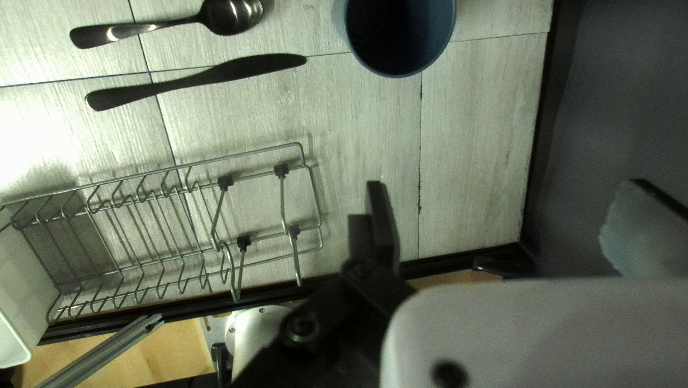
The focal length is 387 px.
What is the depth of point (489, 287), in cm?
8.2
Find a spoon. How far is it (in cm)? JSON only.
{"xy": [227, 17], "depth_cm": 39.4}
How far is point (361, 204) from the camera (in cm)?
52.9
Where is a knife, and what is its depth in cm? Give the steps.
Position in the image: (193, 81)
Opposite edges: (88, 103), (300, 55)
Span in the image = √((300 - 88)² + (103 - 55)²) = 217 px
True span ≈ 23.4 cm
Distance from the camera = focal length × true span / span in the image = 387 × 23.4 / 217 = 41.7 cm
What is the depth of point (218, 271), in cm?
53.6
